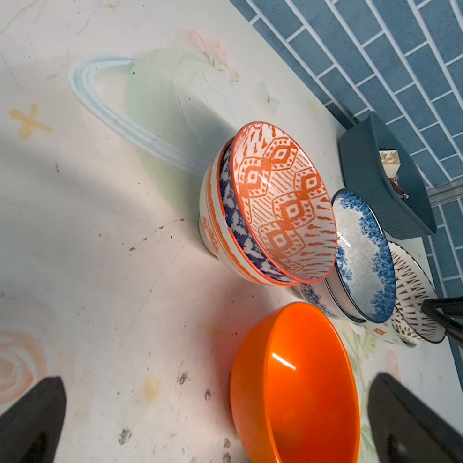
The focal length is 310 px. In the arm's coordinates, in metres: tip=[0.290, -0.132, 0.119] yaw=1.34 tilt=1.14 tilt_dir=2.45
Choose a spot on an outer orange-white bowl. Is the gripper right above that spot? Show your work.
Outer orange-white bowl: pixel (220, 241)
Spot straight below the gripper: (70, 380)
Offset right in the picture ≈ 0.066 m
Offset up in the picture ≈ 0.076 m
Picture right, in the arm's axes = (cos(yaw), sin(yaw)) = (cos(1.34), sin(1.34)) = (0.229, 0.973)
Picture up, in the arm's axes = (-sin(yaw), cos(yaw)) = (-0.973, 0.229)
Move = offset right × picture right + offset up × picture up = 0.066 × (0.229, 0.973) + 0.076 × (-0.973, 0.229) = (-0.059, 0.082) m
Goal = tip + move = (0.290, -0.132) + (-0.059, 0.082) = (0.231, -0.050) m
Length of the move = √((-0.059)² + 0.082²) = 0.101 m
Lined up (within 0.02 m)? 0.101 ≥ 0.02, so no
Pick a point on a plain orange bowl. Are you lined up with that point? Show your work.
Plain orange bowl: pixel (295, 401)
Spot straight below the gripper: (70, 380)
Offset right in the picture ≈ 0.177 m
Offset up in the picture ≈ -0.015 m
Picture right, in the arm's axes = (cos(yaw), sin(yaw)) = (cos(1.34), sin(1.34)) = (0.229, 0.973)
Picture up, in the arm's axes = (-sin(yaw), cos(yaw)) = (-0.973, 0.229)
Move = offset right × picture right + offset up × picture up = 0.177 × (0.229, 0.973) + (-0.015) × (-0.973, 0.229) = (0.055, 0.169) m
Goal = tip + move = (0.290, -0.132) + (0.055, 0.169) = (0.345, 0.037) m
Length of the move = √(0.055² + 0.169²) = 0.178 m
Lined up (within 0.02 m)? 0.178 ≥ 0.02, so no
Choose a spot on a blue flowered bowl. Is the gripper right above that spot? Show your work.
Blue flowered bowl: pixel (363, 265)
Spot straight below the gripper: (70, 380)
Offset right in the picture ≈ 0.254 m
Offset up in the picture ≈ 0.096 m
Picture right, in the arm's axes = (cos(yaw), sin(yaw)) = (cos(1.34), sin(1.34)) = (0.229, 0.973)
Picture up, in the arm's axes = (-sin(yaw), cos(yaw)) = (-0.973, 0.229)
Move = offset right × picture right + offset up × picture up = 0.254 × (0.229, 0.973) + 0.096 × (-0.973, 0.229) = (-0.035, 0.269) m
Goal = tip + move = (0.290, -0.132) + (-0.035, 0.269) = (0.255, 0.137) m
Length of the move = √((-0.035)² + 0.269²) = 0.271 m
Lined up (within 0.02 m)? 0.271 ≥ 0.02, so no
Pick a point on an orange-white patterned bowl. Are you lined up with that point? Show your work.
Orange-white patterned bowl: pixel (279, 186)
Spot straight below the gripper: (70, 380)
Offset right in the picture ≈ 0.136 m
Offset up in the picture ≈ 0.142 m
Picture right, in the arm's axes = (cos(yaw), sin(yaw)) = (cos(1.34), sin(1.34)) = (0.229, 0.973)
Picture up, in the arm's axes = (-sin(yaw), cos(yaw)) = (-0.973, 0.229)
Move = offset right × picture right + offset up × picture up = 0.136 × (0.229, 0.973) + 0.142 × (-0.973, 0.229) = (-0.107, 0.165) m
Goal = tip + move = (0.290, -0.132) + (-0.107, 0.165) = (0.183, 0.033) m
Length of the move = √((-0.107)² + 0.165²) = 0.197 m
Lined up (within 0.02 m)? 0.197 ≥ 0.02, so no
